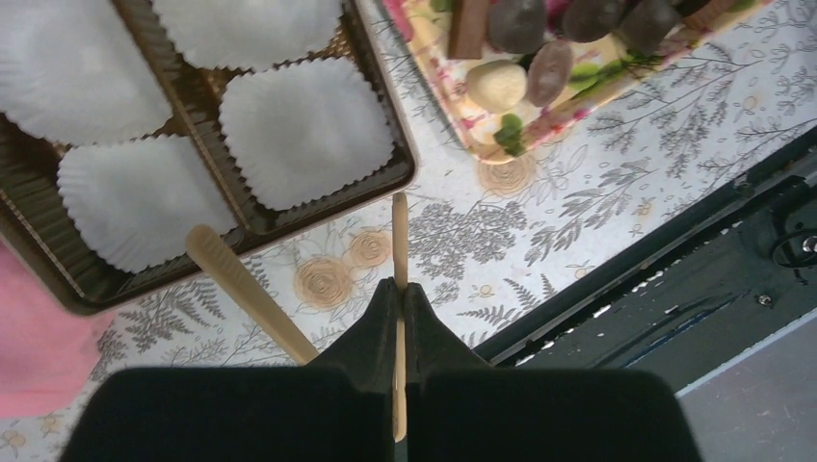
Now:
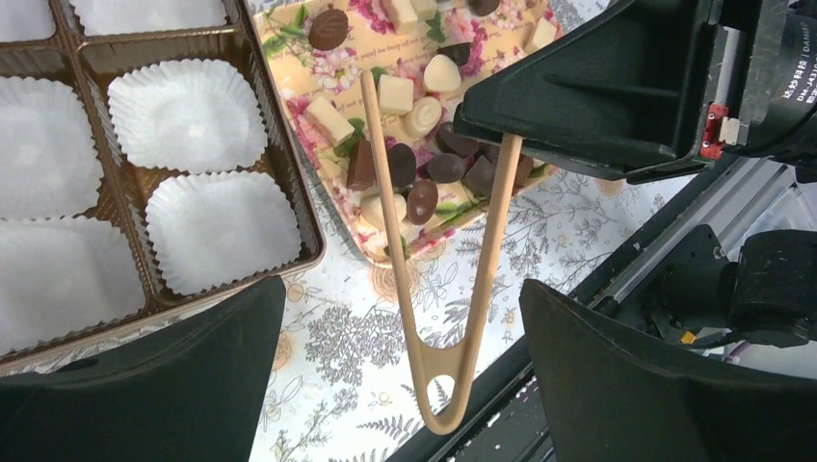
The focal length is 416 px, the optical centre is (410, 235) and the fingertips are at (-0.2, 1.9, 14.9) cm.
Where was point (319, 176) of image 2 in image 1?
[409, 46]
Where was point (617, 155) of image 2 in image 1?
out of view
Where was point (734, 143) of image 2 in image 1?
out of view
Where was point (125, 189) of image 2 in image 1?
[189, 98]
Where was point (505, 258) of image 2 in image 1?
[655, 135]
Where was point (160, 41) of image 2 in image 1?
out of view
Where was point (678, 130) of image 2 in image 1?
out of view
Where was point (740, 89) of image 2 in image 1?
out of view
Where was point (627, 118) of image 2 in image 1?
out of view
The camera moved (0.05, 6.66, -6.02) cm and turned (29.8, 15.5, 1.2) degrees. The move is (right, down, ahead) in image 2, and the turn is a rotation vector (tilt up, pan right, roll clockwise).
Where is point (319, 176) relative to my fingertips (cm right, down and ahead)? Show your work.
In image 1: (409, 46)
Lens distortion: small
With the camera's turn undone = (409, 46) rotated by (-29.8, -15.5, -1.2) degrees = (295, 274)
Parallax in y = 274 - 176 = 98 px
Pixels from centre = 274 - 235 = 39 px
Depth = (focal length * move down - pixels from centre * move ahead) / parallax = (416 * 6.66 - 39 * (-6.02)) / 98 = (2770.56 - (-234.78)) / 98 = 3005.34 / 98 = 30.7 cm
Right of the camera = (x - centre x) * depth / focal length = (319 - 410) * 30.7 / 416 = -6.7 cm
Down from the camera = (y - centre y) * depth / focal length = (176 - 235) * 30.7 / 416 = -4.4 cm
From the fingertips = (right, down, depth) - fingertips = (-6.7, -4.4, 30.7) - (-0.2, 1.9, 14.9) = (-6.5, -6.3, 15.8) cm
Would the fingertips close on that exact spot? no
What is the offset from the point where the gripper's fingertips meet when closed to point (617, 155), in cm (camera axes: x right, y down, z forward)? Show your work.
In image 1: out of view, so can't triangulate
Depth: about 16.4 cm
Right of the camera = (x - centre x) * depth / focal length = (617 - 410) * 16.4 / 416 = 8.2 cm
Down from the camera = (y - centre y) * depth / focal length = (155 - 235) * 16.4 / 416 = -3.2 cm
From the fingertips = (right, down, depth) - fingertips = (8.2, -3.2, 16.4) - (-0.2, 1.9, 14.9) = (8.4, -5.1, 1.5) cm
Would the fingertips close on that exact spot? no
